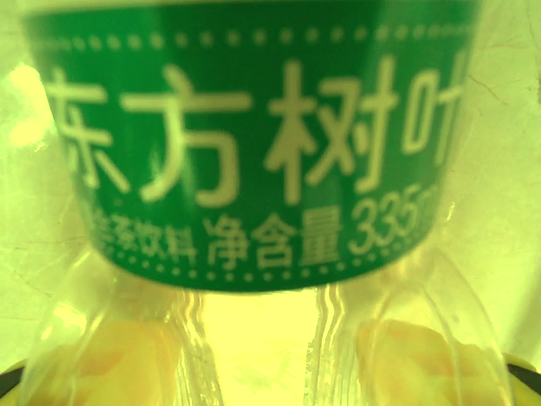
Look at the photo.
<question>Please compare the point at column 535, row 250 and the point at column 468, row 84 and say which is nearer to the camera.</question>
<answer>point at column 468, row 84</answer>
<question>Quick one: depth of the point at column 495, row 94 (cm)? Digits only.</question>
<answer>7.3</answer>
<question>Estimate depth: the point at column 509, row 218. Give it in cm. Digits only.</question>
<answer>9.2</answer>
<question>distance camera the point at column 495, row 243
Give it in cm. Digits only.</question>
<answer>9.5</answer>
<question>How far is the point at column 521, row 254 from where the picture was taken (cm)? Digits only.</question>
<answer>9.9</answer>
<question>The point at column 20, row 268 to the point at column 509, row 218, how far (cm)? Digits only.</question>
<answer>12.6</answer>
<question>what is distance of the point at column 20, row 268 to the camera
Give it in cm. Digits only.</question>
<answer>7.6</answer>
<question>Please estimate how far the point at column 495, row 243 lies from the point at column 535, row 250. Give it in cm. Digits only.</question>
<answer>1.6</answer>
